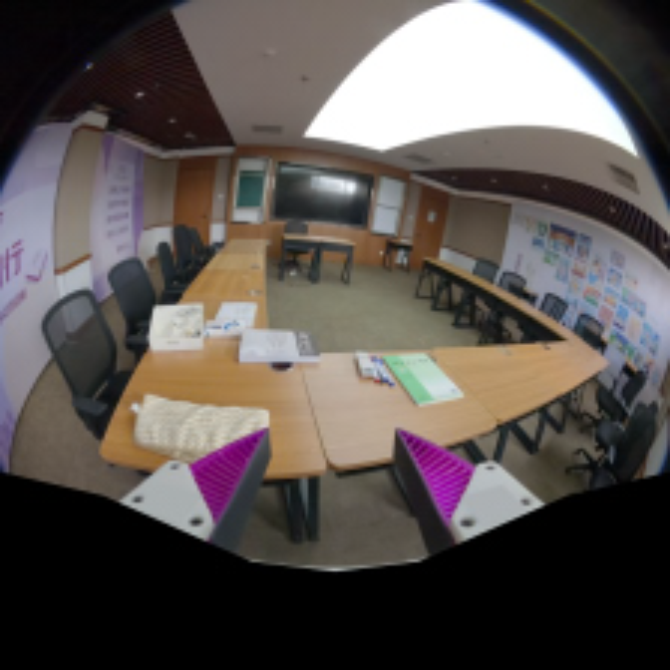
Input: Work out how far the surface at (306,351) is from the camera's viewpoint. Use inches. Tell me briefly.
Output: The camera sees the surface at (306,351) at a depth of 37 inches.
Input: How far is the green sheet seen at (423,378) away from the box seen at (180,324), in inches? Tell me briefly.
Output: From the green sheet seen at (423,378) to the box seen at (180,324) it is 36 inches.
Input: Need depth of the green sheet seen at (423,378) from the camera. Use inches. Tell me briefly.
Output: The camera is separated from the green sheet seen at (423,378) by 36 inches.
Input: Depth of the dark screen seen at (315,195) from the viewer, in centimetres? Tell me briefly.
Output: Measured from the camera, the dark screen seen at (315,195) is 533 centimetres away.
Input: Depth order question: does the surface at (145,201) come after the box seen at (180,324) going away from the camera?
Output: Yes.
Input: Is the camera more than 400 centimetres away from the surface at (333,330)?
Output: No.
